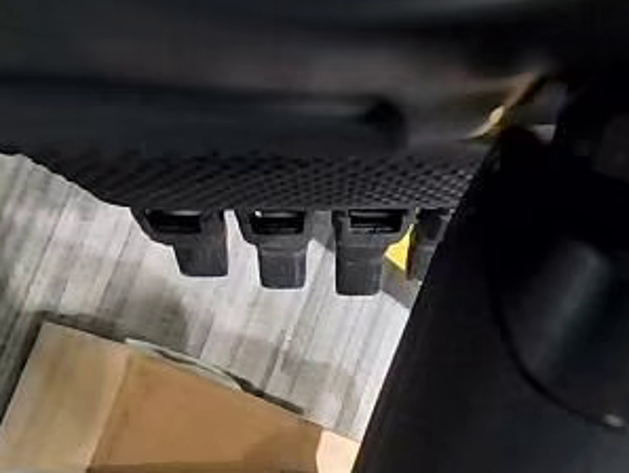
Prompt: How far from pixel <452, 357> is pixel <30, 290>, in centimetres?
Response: Roughly 57.7 centimetres.

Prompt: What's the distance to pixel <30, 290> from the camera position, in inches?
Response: It's about 22.7 inches away.

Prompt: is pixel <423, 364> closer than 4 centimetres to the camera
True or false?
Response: false

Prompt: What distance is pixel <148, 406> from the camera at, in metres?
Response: Somewhere near 0.503 metres.

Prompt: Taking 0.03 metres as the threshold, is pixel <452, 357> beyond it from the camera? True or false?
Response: true

